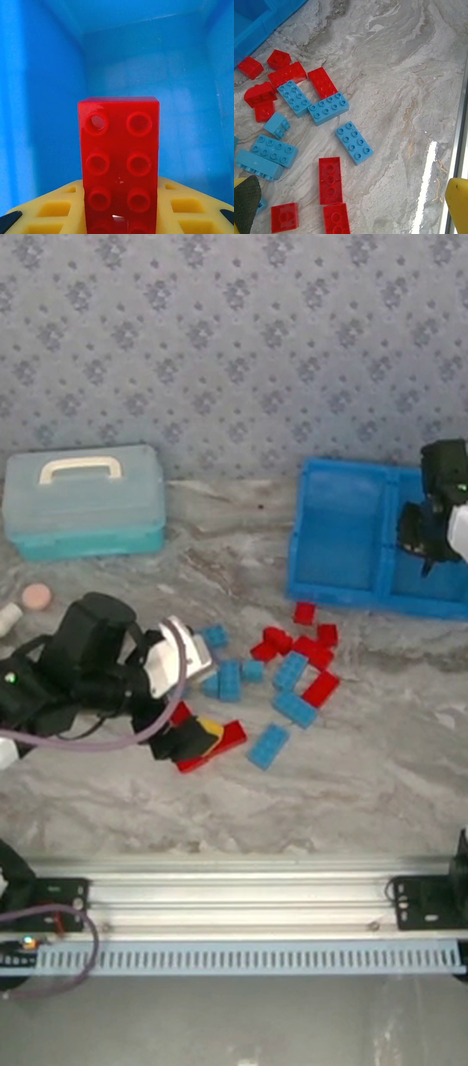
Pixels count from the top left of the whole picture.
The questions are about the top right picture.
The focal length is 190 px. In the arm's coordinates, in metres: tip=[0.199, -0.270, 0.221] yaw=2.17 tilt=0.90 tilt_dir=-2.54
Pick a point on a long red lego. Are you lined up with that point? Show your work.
Long red lego: pixel (330, 179)
Spot straight below the gripper: (350, 204)
Gap right in the picture ≈ -0.029 m
Gap up in the picture ≈ 0.032 m
Picture right, in the arm's axes = (cos(yaw), sin(yaw)) = (cos(2.17), sin(2.17)) = (-0.564, 0.826)
Picture up, in the arm's axes = (-sin(yaw), cos(yaw)) = (-0.826, -0.564)
Move = gap right × picture right + gap up × picture up = -0.029 × (-0.564, 0.826) + 0.032 × (-0.826, -0.564) = (-0.010, -0.042) m
Target = tip + move = (0.199, -0.270) + (-0.010, -0.042) = (0.189, -0.312) m
Distance to move = √((-0.010)² + (-0.042)²) = 0.043 m
Lined up (within 0.02 m)? 0.043 ≥ 0.02, so no
